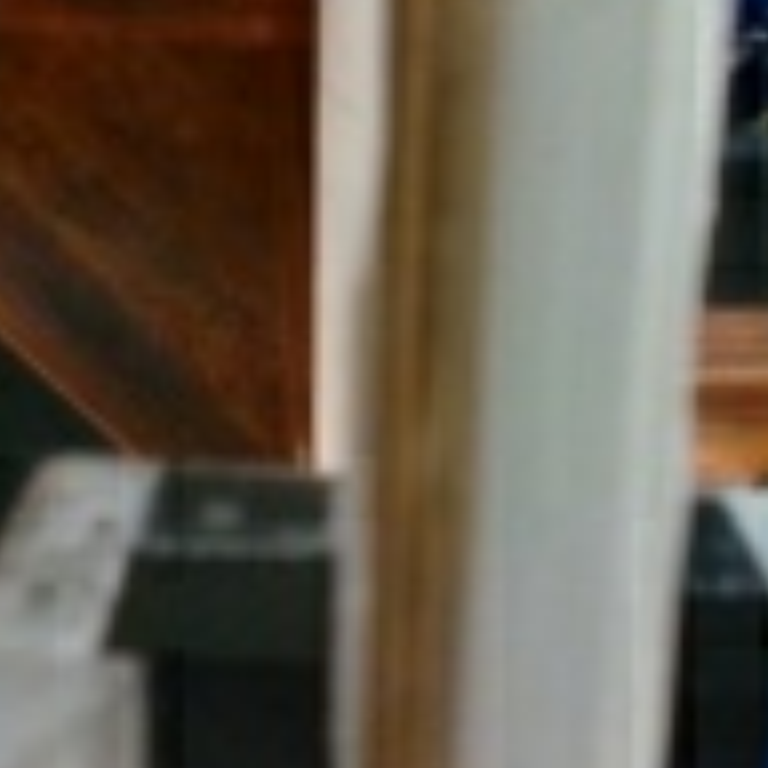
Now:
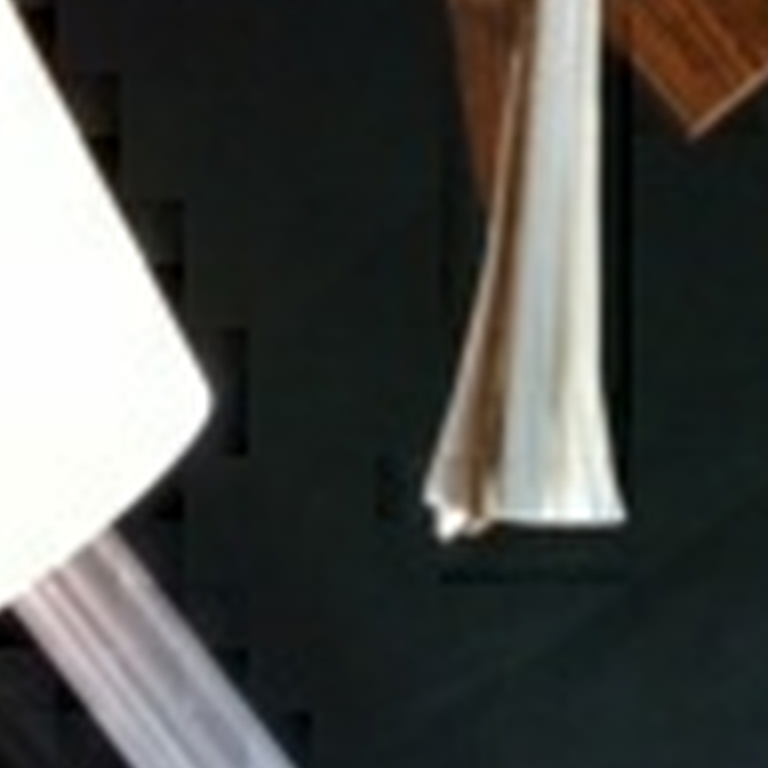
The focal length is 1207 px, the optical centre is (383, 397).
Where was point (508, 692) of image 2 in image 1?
out of view
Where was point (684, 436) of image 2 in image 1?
out of view
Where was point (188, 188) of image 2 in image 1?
out of view
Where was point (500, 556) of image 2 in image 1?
out of view
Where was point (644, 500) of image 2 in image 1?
out of view
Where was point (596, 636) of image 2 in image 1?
out of view
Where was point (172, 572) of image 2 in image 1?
out of view
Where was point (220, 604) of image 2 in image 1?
out of view
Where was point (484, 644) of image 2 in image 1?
out of view
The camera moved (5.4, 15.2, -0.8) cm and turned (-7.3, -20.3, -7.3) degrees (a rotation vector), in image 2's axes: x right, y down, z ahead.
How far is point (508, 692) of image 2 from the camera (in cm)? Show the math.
In image 1: out of view, so can't triangulate
Depth by eye ≈ 68.0 cm
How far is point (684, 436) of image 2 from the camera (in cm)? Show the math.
In image 1: out of view, so can't triangulate
Depth by eye ≈ 60.5 cm
